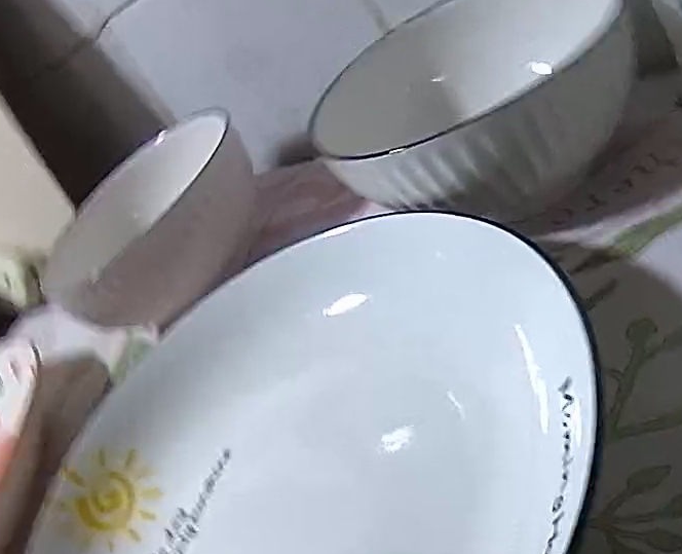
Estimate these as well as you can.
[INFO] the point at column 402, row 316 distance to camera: 8.9 in.
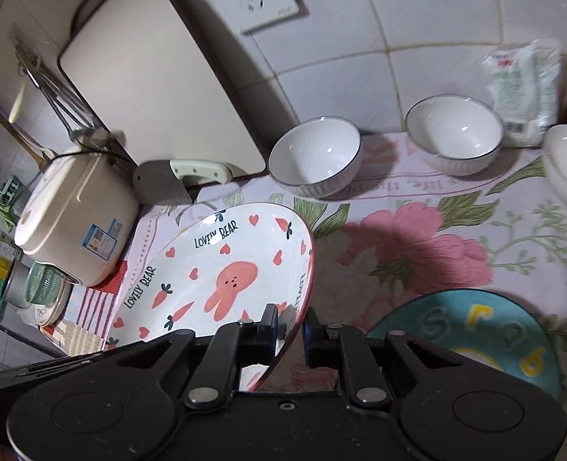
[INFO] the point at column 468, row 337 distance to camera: 7.6 in.
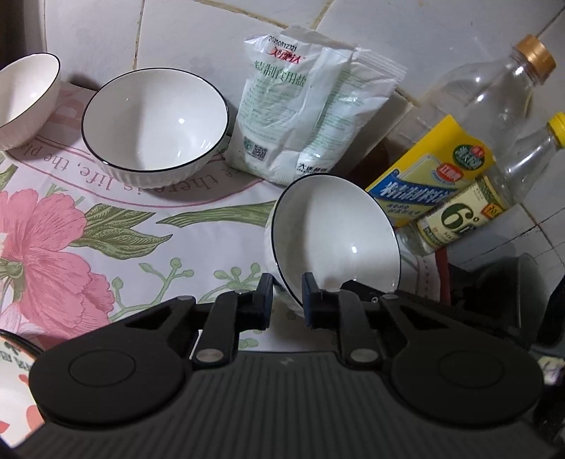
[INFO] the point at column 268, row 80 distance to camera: 6.7 in.
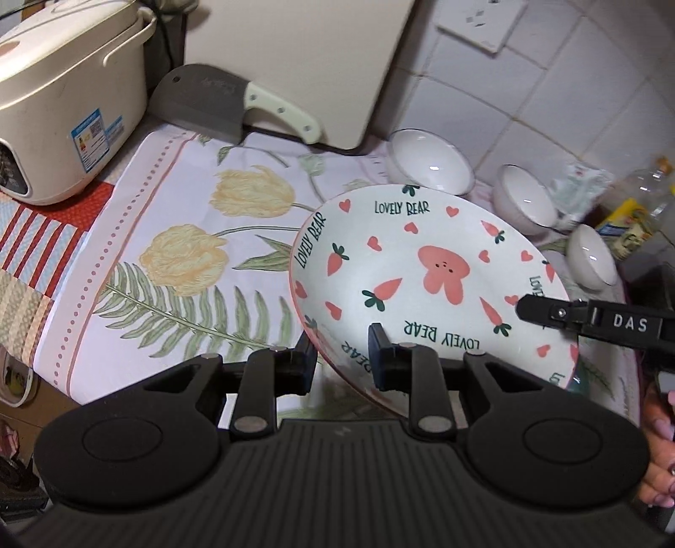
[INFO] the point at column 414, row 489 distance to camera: 1.7 in.
